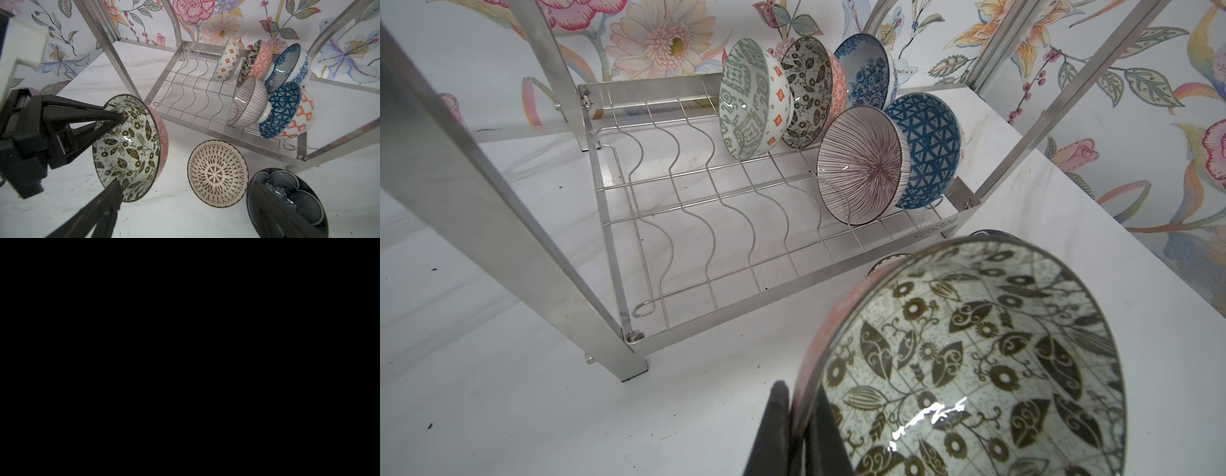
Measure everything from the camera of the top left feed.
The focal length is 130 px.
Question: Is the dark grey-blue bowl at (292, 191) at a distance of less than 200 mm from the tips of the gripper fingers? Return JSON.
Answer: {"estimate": false}

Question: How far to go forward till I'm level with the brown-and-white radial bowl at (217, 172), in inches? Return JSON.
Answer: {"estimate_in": 5.6}

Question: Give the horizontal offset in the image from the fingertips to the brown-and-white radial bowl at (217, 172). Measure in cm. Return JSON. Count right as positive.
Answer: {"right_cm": 7.5}

